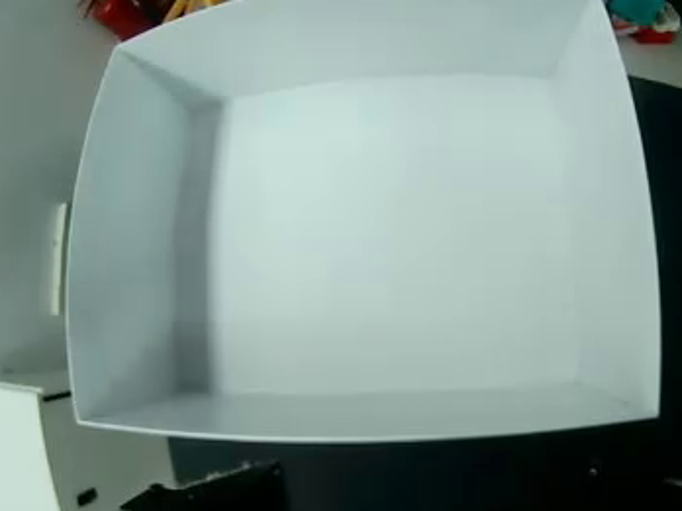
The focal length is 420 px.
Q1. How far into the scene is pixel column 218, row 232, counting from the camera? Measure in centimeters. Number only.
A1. 38.8

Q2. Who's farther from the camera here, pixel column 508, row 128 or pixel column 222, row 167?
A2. pixel column 222, row 167

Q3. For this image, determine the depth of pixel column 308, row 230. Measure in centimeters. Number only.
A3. 36.7

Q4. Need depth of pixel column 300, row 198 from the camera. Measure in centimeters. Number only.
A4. 37.3

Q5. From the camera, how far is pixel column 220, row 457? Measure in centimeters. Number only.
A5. 35.7

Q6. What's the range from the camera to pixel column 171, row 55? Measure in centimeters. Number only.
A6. 31.9

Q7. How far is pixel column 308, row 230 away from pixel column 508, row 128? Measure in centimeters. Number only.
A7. 20.1

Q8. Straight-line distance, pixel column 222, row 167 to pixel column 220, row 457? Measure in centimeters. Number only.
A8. 27.9

